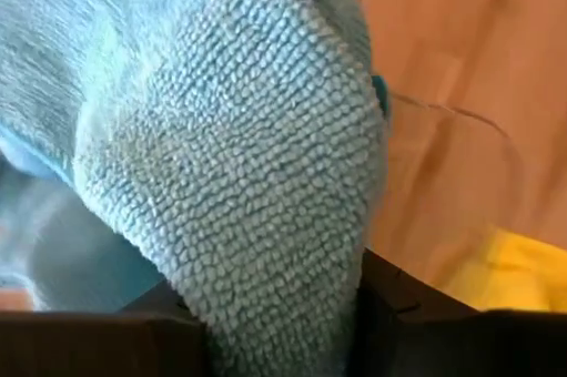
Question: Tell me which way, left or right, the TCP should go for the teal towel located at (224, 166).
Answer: left

